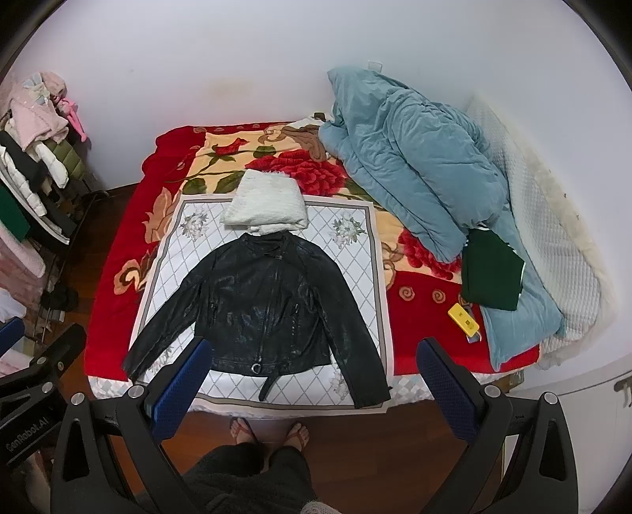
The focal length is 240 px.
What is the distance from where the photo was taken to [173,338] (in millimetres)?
671

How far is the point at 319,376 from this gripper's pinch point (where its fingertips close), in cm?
60.1

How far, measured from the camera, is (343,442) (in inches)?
36.85

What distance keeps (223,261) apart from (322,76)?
1.15 meters

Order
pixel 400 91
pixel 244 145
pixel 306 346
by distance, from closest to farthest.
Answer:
pixel 306 346, pixel 400 91, pixel 244 145

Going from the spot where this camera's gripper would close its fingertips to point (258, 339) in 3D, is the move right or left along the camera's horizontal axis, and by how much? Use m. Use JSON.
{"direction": "left", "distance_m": 0.168}

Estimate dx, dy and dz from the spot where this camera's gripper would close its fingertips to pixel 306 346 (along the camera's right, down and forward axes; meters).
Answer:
(-0.024, 0.193, 0.558)

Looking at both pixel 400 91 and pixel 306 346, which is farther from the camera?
pixel 400 91

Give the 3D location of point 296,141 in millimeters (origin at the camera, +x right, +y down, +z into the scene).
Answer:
(-94, -698, 1200)

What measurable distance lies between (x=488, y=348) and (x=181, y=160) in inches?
67.72

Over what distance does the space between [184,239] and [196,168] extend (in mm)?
467

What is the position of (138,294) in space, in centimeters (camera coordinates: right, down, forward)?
(-66.4, 9.8, 73.5)

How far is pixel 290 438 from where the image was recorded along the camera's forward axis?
901 millimetres

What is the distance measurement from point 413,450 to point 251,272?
119.4 centimetres

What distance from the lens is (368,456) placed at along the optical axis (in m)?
0.90

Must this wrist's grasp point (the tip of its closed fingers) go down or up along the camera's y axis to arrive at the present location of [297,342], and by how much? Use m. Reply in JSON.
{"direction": "down", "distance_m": 0.182}

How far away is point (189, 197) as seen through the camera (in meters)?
0.98

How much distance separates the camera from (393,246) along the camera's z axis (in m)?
0.91

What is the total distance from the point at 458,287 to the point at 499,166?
31.04 inches

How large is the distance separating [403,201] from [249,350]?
2.622 ft

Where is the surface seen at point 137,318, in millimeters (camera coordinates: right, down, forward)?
(-636, 180, 691)

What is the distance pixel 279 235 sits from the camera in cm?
89.6

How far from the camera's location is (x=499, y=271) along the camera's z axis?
777 millimetres

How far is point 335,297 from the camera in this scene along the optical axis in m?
0.77

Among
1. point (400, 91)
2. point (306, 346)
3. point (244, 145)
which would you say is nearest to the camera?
point (306, 346)

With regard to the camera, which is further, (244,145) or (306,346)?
(244,145)
